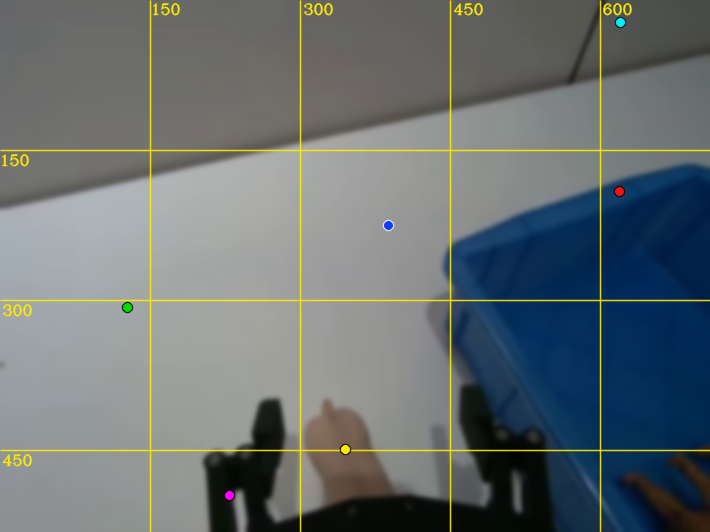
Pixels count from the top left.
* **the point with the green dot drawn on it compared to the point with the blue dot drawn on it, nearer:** the point with the green dot drawn on it
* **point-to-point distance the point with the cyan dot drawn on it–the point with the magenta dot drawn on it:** 481 mm
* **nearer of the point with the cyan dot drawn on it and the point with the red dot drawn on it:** the point with the red dot drawn on it
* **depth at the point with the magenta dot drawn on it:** 143 mm
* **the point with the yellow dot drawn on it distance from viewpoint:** 209 mm
